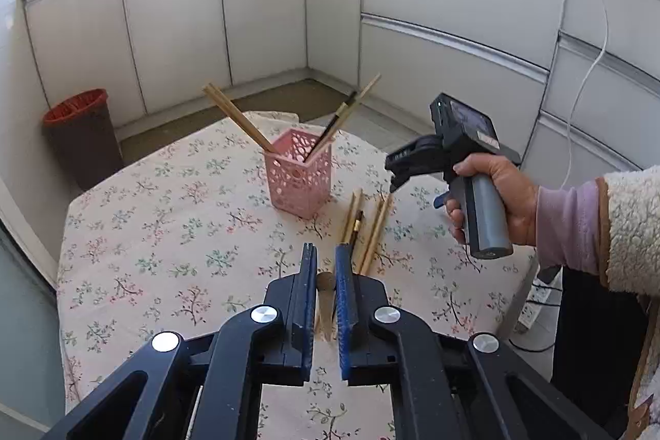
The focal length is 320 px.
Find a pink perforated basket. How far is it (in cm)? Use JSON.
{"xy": [297, 188], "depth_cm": 41.8}
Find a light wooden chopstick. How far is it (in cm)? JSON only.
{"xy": [212, 91], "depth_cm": 34.1}
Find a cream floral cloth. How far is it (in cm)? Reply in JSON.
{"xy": [180, 242], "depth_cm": 40.7}
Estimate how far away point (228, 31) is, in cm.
116.9
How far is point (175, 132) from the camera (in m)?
1.161
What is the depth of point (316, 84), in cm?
150.9
